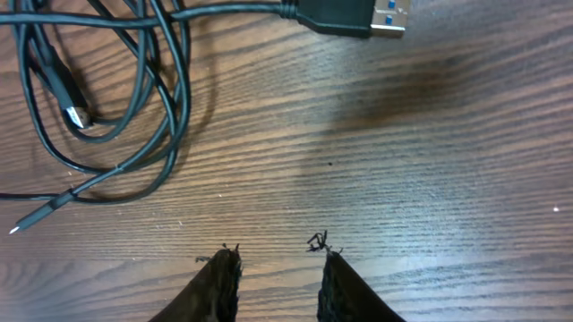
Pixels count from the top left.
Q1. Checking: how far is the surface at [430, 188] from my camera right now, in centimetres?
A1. 13.0 cm

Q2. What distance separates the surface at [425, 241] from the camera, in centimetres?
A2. 14.0 cm

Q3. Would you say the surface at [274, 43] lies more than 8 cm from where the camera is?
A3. yep

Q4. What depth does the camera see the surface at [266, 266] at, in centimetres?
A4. 18.1 cm

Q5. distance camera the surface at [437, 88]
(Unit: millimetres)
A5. 116 mm

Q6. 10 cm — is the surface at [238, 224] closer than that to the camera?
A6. nope

